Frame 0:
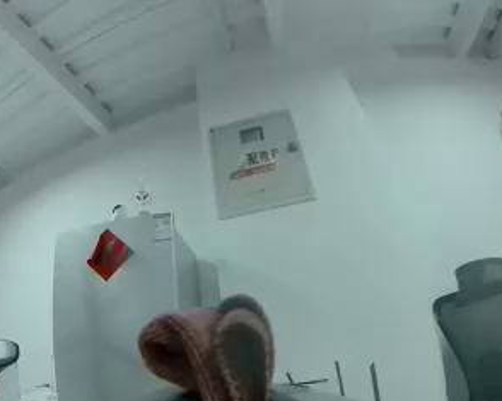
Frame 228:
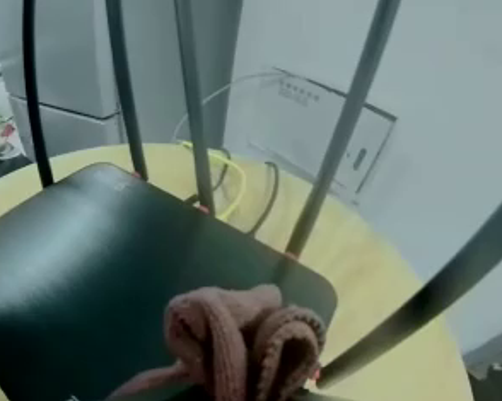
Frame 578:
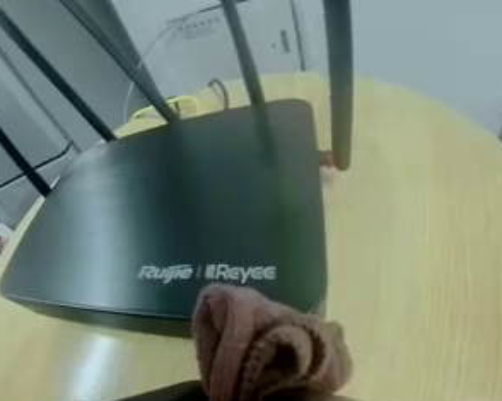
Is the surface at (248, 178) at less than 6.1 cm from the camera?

No

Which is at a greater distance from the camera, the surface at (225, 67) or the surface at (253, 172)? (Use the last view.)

Looking at the surface at (225, 67) and the surface at (253, 172), the one further back is the surface at (225, 67).

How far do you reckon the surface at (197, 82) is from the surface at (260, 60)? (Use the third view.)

The distance of the surface at (197, 82) from the surface at (260, 60) is about 18 cm.

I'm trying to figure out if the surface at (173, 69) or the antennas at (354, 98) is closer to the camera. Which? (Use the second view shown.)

Checking the surface at (173, 69) against the antennas at (354, 98), the one with less depth is the antennas at (354, 98).

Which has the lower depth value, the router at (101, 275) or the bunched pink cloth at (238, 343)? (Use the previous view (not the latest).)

Weighing the router at (101, 275) against the bunched pink cloth at (238, 343) for camera distance, the nearer is the bunched pink cloth.

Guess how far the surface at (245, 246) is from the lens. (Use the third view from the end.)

From the lens, the surface at (245, 246) is about 116 cm away.

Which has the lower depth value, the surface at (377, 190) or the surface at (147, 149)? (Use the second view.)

Comparing the surface at (377, 190) and the surface at (147, 149), the smaller distance from the camera belongs to the surface at (147, 149).

